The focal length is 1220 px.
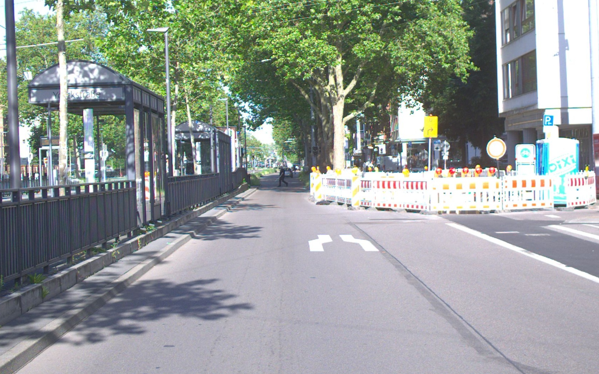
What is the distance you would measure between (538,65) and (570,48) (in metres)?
4.13

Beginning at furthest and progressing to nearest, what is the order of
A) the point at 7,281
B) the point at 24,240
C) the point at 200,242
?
the point at 200,242 > the point at 24,240 > the point at 7,281

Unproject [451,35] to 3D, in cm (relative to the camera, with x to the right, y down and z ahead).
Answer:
(768, -758, 6146)

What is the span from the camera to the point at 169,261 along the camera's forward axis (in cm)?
1870

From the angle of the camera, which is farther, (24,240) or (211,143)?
(211,143)

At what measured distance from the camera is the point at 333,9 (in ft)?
216

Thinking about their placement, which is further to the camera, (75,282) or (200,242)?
(200,242)

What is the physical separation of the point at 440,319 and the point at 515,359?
2.52m

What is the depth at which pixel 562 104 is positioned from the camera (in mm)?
53532

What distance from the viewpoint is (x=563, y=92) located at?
53.5 meters

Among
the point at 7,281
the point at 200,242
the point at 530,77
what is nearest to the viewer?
the point at 7,281

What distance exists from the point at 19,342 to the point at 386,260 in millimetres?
10178

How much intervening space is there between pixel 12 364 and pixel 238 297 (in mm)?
5418

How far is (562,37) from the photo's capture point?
175 ft

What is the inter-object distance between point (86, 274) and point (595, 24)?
140 feet

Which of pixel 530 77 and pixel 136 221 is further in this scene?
pixel 530 77

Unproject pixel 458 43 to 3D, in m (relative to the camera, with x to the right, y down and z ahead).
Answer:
(8.13, -7.28, 62.44)

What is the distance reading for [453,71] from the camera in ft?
235

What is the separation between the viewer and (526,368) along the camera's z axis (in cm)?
919

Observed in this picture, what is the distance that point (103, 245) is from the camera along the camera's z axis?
16.9 meters

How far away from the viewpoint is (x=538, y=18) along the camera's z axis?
56.7m

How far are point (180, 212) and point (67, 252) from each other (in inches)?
522

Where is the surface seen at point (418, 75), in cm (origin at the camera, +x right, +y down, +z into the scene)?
(677, -630, 6935)
